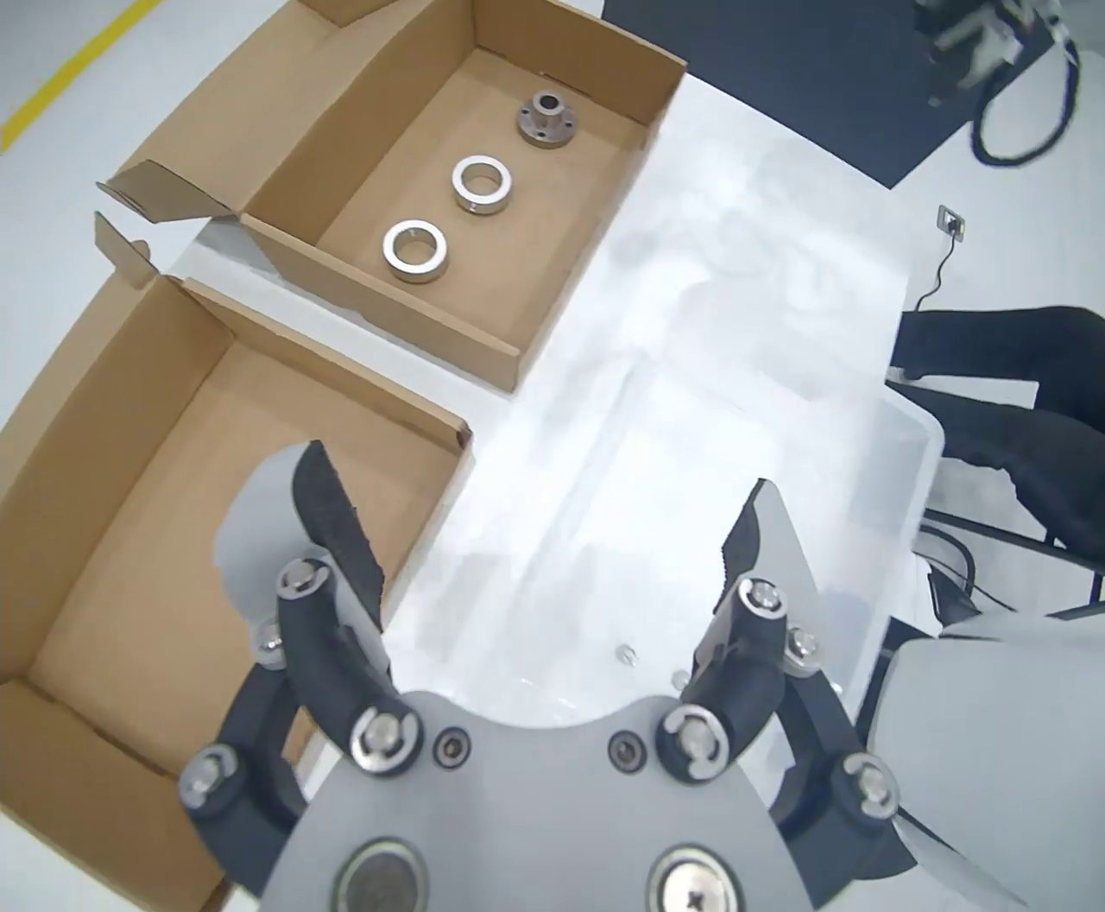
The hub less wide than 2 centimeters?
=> no
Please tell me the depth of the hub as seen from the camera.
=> approx. 36.0 centimeters
